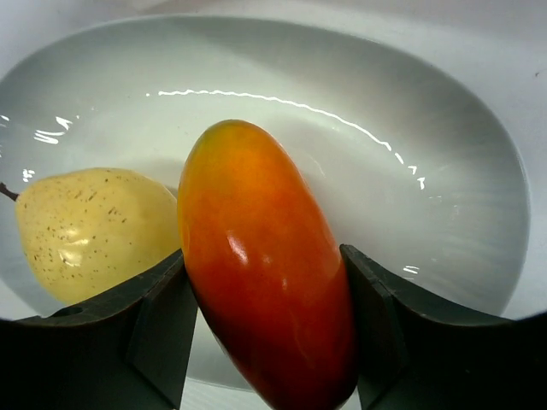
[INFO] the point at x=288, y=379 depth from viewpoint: 9.2 cm
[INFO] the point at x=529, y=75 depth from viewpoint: 16.7 cm
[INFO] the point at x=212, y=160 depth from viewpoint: 10.9 cm
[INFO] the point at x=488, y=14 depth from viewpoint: 17.2 cm
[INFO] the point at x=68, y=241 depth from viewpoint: 14.2 cm
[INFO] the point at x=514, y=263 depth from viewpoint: 15.4 cm
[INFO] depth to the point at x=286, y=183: 10.5 cm
